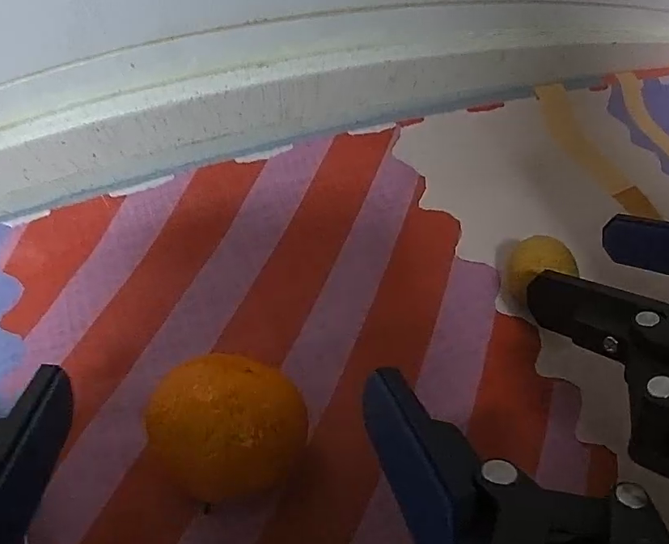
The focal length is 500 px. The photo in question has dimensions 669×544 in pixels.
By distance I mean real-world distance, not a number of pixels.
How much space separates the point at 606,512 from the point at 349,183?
159mm

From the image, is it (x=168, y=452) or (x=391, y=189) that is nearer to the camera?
(x=168, y=452)

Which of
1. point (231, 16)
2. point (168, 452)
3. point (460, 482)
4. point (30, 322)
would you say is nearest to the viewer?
point (460, 482)

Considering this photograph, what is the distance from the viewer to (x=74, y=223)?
0.175 meters

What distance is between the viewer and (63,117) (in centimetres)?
16.0

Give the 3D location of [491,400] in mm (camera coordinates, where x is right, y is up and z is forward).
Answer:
(53, -41, 154)

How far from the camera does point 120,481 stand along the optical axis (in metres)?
0.124

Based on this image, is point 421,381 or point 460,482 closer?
point 460,482

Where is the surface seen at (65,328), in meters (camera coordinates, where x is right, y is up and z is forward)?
(-0.092, -0.021, 0.153)

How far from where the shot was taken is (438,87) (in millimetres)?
225

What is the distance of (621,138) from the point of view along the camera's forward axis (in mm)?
260

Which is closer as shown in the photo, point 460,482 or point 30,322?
point 460,482

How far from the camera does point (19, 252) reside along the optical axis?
164mm

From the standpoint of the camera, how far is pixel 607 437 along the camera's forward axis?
0.147 meters

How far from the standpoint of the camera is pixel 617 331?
0.122 m

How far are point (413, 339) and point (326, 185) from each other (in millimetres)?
74

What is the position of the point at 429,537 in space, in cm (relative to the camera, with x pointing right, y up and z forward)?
(1.9, -4.6, 7.8)

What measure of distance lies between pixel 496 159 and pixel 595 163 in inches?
2.66

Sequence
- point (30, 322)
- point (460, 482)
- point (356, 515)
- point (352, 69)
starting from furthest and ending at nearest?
1. point (352, 69)
2. point (30, 322)
3. point (356, 515)
4. point (460, 482)

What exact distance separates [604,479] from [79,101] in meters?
0.233

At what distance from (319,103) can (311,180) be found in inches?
1.35

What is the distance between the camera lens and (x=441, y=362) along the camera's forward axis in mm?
161

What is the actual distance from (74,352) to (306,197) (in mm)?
106
